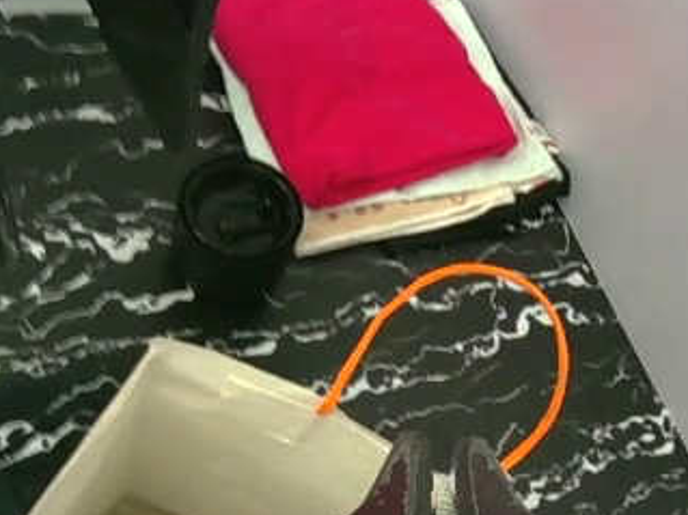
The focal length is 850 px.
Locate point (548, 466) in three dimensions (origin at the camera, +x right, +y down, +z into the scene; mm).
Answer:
(168, 172, 671)

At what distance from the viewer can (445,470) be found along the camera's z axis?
0.12 meters

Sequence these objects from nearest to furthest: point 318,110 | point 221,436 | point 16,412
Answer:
1. point 221,436
2. point 16,412
3. point 318,110

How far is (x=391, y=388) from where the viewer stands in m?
0.67

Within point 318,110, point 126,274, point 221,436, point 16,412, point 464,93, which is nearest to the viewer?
point 221,436

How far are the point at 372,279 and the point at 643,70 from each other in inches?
11.39

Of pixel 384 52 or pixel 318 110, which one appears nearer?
pixel 318 110

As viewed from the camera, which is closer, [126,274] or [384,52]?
[126,274]

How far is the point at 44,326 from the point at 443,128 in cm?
36.7

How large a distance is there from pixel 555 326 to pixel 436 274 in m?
0.12

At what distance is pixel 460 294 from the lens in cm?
74.0

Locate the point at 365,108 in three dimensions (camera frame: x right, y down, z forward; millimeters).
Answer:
(20, -126, 746)

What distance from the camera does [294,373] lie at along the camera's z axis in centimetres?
65.4

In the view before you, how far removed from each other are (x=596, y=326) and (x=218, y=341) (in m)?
0.35

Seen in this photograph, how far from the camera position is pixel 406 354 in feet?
2.27

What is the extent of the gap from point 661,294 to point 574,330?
84mm

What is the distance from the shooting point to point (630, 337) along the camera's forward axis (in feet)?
2.51

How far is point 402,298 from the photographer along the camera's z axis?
0.70 metres

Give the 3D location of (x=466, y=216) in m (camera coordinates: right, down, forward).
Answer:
(0.109, -0.036, 0.750)

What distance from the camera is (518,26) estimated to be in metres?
0.84

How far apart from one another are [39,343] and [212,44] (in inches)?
11.85

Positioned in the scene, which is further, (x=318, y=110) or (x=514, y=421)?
(x=318, y=110)

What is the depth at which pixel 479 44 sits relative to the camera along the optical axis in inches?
33.82
